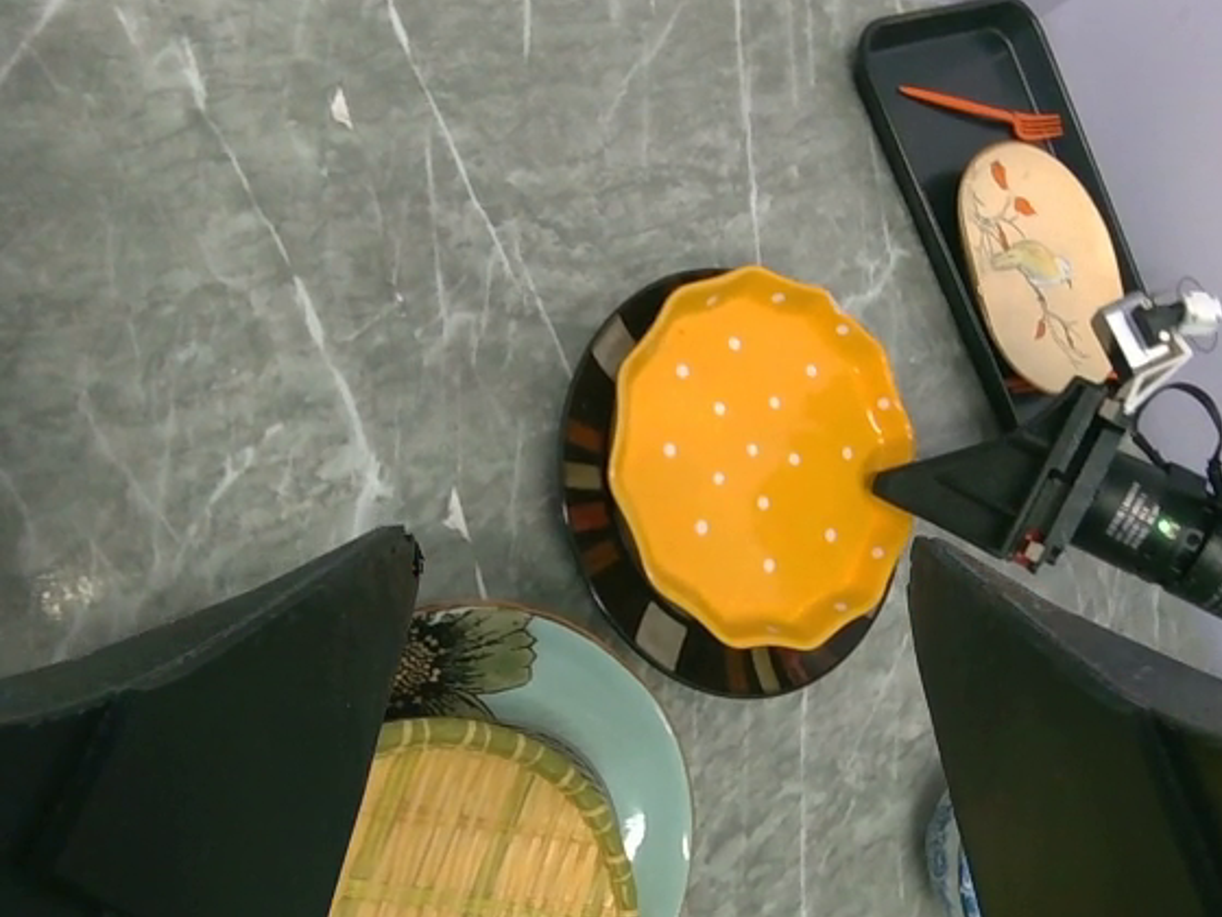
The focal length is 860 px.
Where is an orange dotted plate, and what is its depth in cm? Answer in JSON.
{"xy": [758, 411], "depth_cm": 45.2}
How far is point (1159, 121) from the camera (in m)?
0.713
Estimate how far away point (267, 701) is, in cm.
9.8
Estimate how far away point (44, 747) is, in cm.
6.5
